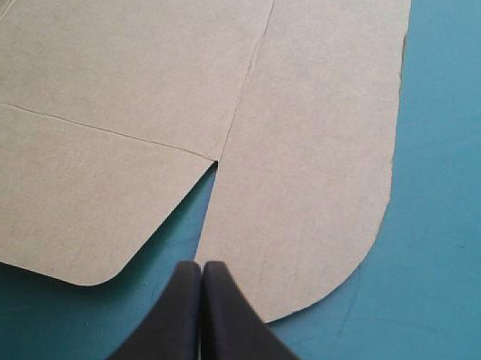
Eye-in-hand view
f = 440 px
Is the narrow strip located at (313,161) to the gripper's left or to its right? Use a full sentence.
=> The side of the gripper that the narrow strip located at (313,161) is on is the right.
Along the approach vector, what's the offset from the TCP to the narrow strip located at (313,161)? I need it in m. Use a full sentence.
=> The along-axis distance from the fingertips to the narrow strip located at (313,161) works out to 0.130 m.
